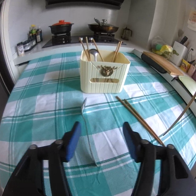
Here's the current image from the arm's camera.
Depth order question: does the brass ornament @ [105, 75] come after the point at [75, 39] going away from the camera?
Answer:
no
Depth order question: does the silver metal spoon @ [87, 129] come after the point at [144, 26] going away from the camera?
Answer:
no
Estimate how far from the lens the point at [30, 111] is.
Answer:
around 0.256 metres
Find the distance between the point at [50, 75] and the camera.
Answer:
around 0.402 metres
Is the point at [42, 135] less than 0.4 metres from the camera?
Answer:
yes
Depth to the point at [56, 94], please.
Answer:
around 0.319 metres
